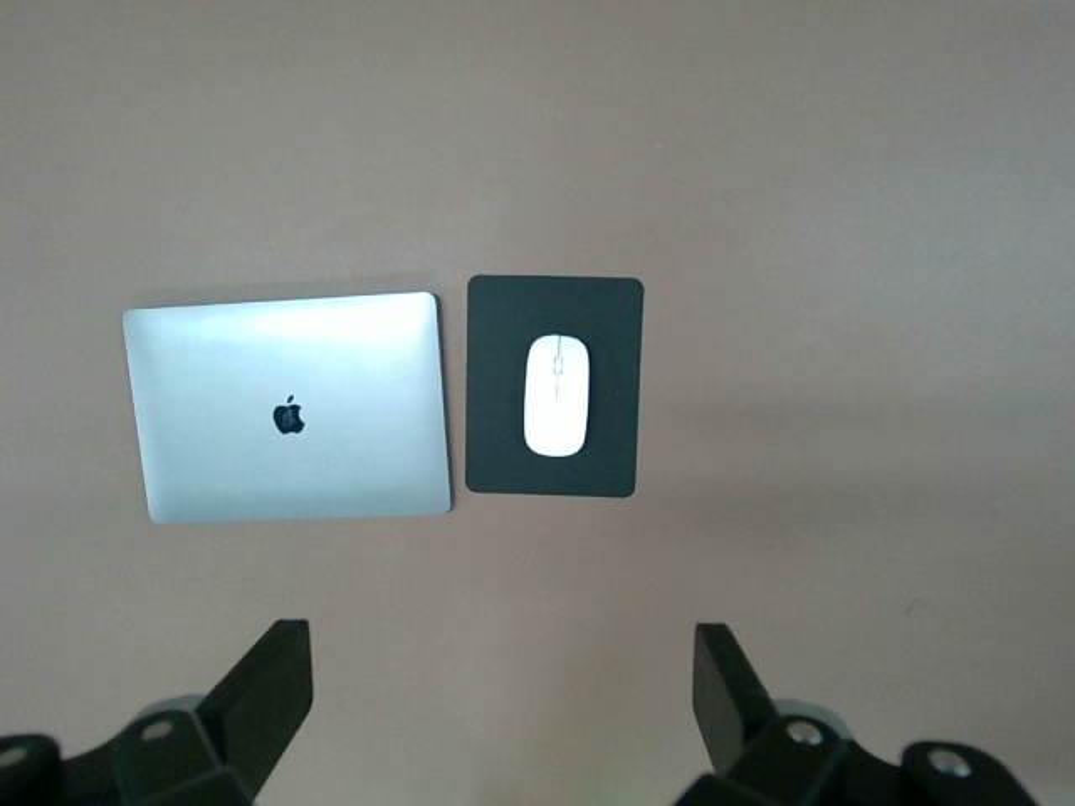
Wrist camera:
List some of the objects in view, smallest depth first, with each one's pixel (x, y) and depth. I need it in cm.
- white computer mouse: [556, 397], 59.6 cm
- black mouse pad: [506, 313], 61.1 cm
- silver laptop: [311, 407], 61.9 cm

